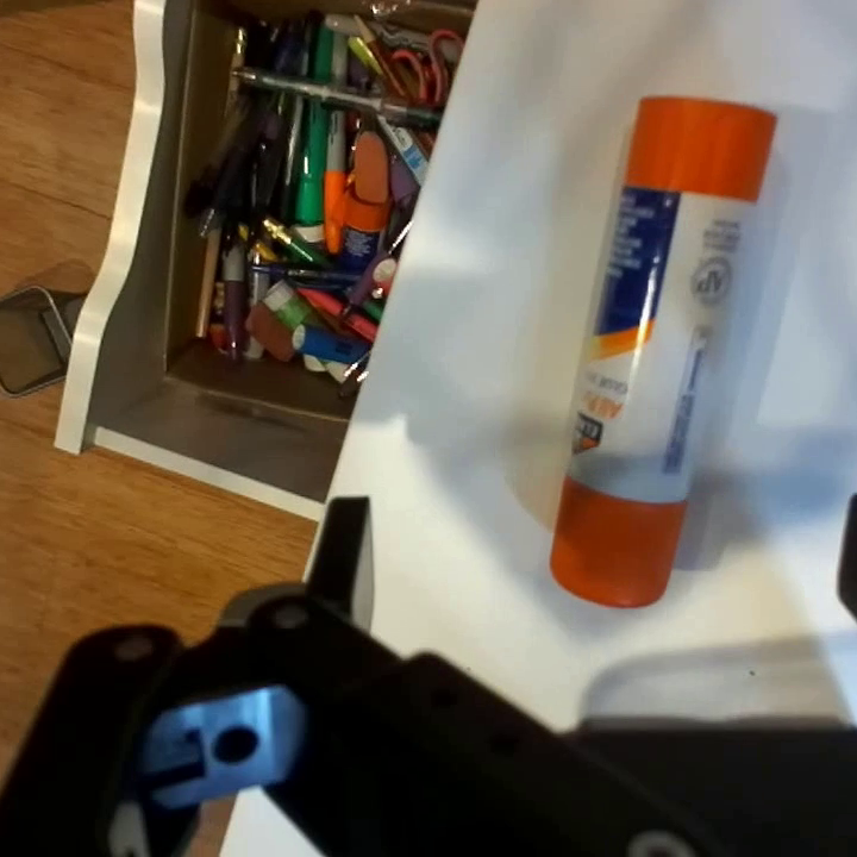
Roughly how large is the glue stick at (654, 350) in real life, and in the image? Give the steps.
Physical span ≈ 10.8 cm
Endpoints: (597, 603), (711, 100)
Span in the image = √((711 − 597)² + (603 − 100)²) = 516 px
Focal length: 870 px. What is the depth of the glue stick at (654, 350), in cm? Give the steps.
Depth = focal length × physical span / span in the image = 870 × 10.8 / 516 = 18.2 cm
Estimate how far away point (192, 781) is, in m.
0.11
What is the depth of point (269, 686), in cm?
11.0
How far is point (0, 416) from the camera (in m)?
1.08
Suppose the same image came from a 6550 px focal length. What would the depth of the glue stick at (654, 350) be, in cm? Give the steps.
Depth = focal length × physical span / span in the image = 6550 × 10.8 / 516 = 137.1 cm
